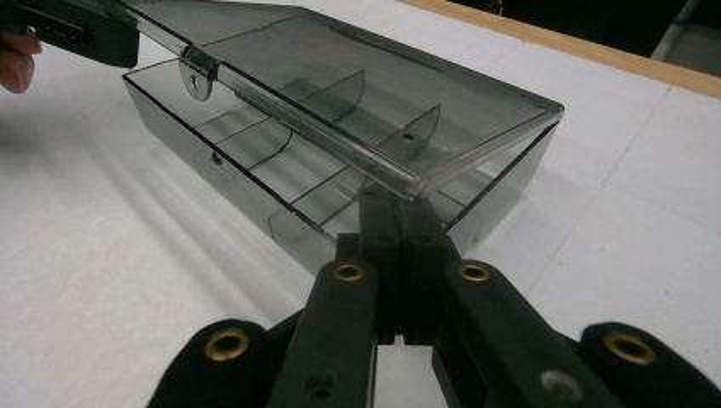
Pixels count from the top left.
Q: Depth estimate for the spot at (235, 179), please.
A: Approx. 14.9 cm
Q: What is the distance between the camera and the spot at (563, 247)?
A: Approx. 17.1 cm
Q: Estimate depth: the spot at (250, 277).
A: Approx. 15.7 cm
